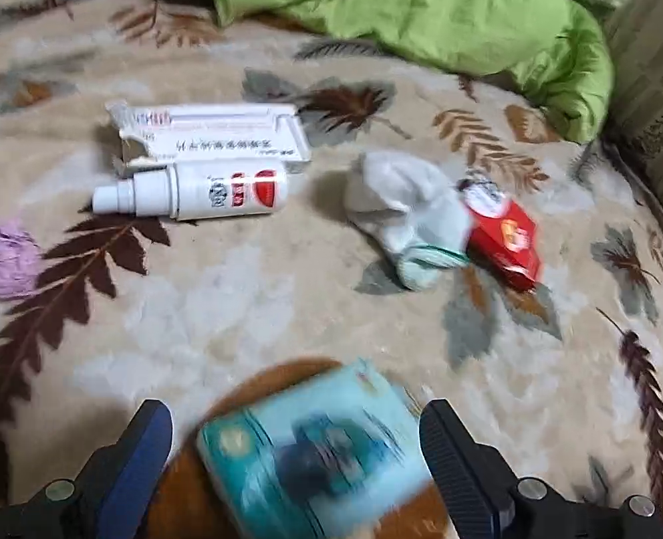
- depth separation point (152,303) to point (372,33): 31.3 cm
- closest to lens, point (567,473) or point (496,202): point (567,473)
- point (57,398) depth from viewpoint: 12.2 cm
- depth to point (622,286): 33.4 cm
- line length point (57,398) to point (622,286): 44.6 cm
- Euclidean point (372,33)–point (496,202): 34.6 cm
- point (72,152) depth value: 19.4 cm
